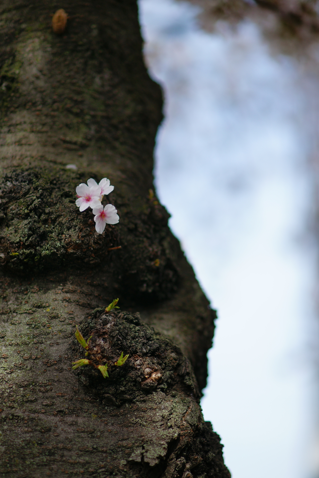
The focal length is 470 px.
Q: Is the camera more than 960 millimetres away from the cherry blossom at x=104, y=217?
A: No.
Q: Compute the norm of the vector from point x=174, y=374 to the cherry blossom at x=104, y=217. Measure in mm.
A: 177 millimetres.
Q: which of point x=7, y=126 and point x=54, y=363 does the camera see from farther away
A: Point x=7, y=126.
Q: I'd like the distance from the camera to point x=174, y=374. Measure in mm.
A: 484 millimetres.
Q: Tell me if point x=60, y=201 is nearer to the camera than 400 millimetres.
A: No.
